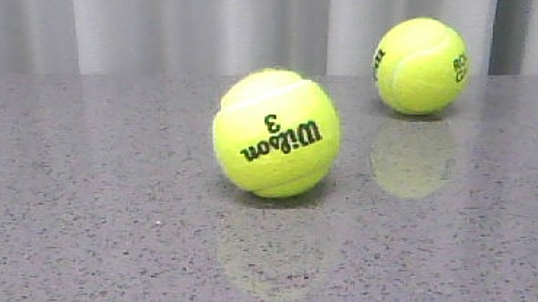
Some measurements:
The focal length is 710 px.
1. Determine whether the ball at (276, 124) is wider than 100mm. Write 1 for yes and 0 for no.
0
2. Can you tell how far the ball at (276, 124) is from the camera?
About 0.357m
